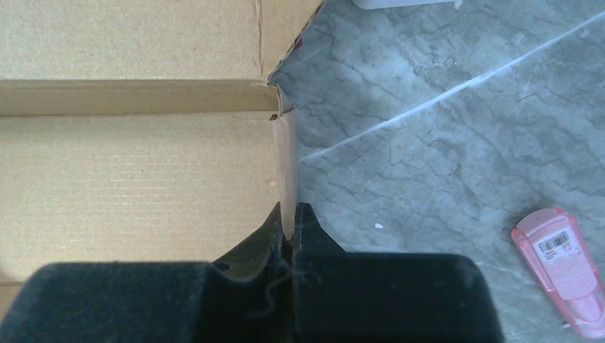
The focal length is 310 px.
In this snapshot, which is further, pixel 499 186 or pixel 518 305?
pixel 518 305

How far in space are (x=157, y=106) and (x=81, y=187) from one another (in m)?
0.060

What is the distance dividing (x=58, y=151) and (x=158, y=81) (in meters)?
0.066

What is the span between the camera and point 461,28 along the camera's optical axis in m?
0.128

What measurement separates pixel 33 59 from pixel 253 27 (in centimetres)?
9.8

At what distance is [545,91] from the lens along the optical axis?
5.29 inches

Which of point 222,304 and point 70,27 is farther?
point 70,27

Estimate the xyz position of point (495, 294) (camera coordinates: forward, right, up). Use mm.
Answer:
(171, 108, -69)

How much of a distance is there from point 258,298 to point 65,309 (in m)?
0.026

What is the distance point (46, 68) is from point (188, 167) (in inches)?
2.87

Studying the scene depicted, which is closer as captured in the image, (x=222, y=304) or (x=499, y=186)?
(x=222, y=304)

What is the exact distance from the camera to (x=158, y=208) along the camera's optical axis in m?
0.157

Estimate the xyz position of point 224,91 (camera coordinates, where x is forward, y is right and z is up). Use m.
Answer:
(0.133, -0.033, 0.035)

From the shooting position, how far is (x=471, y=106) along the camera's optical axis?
13.8 cm

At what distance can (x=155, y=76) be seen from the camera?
0.437 ft

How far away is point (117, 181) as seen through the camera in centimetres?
15.4

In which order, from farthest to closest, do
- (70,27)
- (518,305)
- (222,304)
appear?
(518,305) > (70,27) > (222,304)

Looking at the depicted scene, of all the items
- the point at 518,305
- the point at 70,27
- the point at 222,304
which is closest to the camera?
the point at 222,304

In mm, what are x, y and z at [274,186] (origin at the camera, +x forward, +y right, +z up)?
(152, -14, -7)

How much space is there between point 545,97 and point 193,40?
15.6cm

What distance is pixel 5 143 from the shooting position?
0.151 m

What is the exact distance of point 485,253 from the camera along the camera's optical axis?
16.3 cm

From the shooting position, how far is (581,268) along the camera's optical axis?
0.483ft
